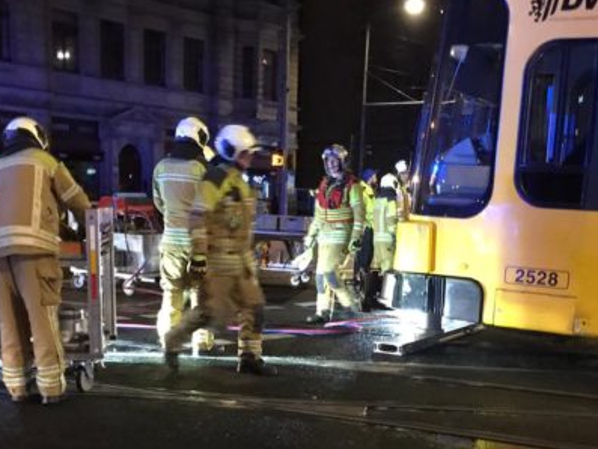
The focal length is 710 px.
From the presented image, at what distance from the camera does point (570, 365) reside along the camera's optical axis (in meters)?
6.39

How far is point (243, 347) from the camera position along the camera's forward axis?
5767 millimetres

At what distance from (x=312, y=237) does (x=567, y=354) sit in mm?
3024

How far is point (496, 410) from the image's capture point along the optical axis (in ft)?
16.6

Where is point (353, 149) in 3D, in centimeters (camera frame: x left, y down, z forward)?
(-274, -377, 3564)

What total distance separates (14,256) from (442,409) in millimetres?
3142

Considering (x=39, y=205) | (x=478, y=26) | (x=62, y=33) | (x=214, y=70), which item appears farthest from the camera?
(x=214, y=70)

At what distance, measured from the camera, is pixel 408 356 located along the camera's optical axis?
654 centimetres

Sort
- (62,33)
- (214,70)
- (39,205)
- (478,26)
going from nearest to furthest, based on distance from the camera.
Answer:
1. (39,205)
2. (478,26)
3. (62,33)
4. (214,70)

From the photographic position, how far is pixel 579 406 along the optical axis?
523 cm

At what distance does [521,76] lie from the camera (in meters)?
5.50

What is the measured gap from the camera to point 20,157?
475 centimetres

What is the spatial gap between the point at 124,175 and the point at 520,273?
26547 mm

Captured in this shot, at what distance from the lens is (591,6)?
208 inches

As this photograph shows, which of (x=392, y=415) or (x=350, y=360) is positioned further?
(x=350, y=360)

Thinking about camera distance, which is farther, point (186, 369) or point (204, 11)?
point (204, 11)

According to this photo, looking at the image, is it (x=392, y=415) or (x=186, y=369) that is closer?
(x=392, y=415)

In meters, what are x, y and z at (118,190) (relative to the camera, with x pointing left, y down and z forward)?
(7.49, -1.41, 29.42)

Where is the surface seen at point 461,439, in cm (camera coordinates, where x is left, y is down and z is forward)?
(-104, 138, 452)

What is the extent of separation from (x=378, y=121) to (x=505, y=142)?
114ft

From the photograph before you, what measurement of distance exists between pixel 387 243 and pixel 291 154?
24.5m

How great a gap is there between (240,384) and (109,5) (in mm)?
25987

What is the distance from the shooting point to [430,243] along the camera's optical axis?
583cm
